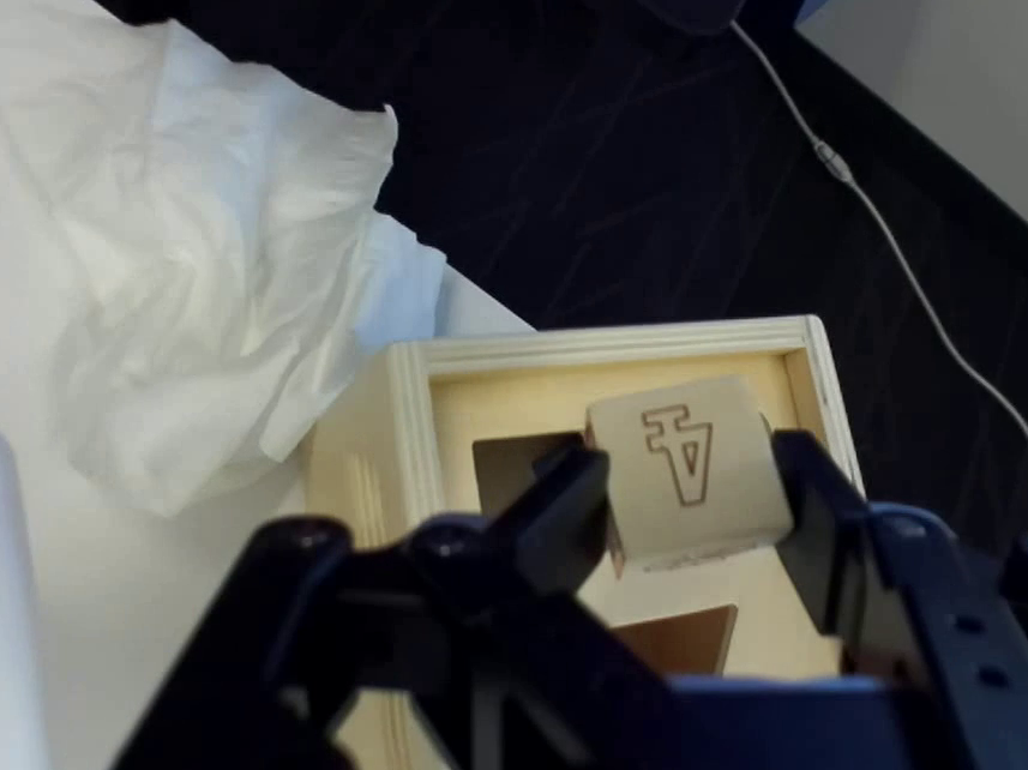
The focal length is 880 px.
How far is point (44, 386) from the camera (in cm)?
32.4
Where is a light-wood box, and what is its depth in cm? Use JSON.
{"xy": [446, 393], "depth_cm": 22.9}
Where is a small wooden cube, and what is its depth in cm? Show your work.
Pixel: (697, 493)
Opposite edges: (669, 387), (707, 560)
Span in pixels = √((707 - 669)² + (560 - 387)²) = 177 px
True span ≈ 3.2 cm
Depth = focal length × true span / span in pixels = 880 × 3.2 / 177 = 15.9 cm
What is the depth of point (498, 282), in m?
1.358
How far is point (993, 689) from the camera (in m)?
0.086
